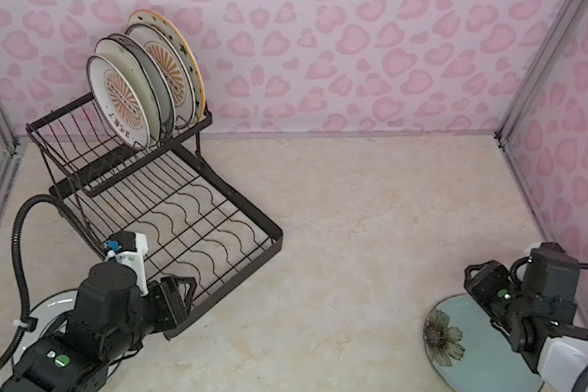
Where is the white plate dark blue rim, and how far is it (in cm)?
(154, 71), 82.3 cm
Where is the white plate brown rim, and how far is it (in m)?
(111, 49), 0.835 m
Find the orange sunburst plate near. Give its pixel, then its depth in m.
(115, 102), 0.959 m
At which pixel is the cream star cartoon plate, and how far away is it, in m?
(137, 18), 0.901 m
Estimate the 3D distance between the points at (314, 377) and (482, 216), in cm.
50.8
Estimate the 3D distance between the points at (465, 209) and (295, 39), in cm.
50.6
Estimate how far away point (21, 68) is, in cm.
111.5
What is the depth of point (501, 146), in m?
1.239
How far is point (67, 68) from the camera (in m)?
1.118
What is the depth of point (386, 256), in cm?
102.8
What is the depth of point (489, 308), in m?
0.798
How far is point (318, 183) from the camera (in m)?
1.156
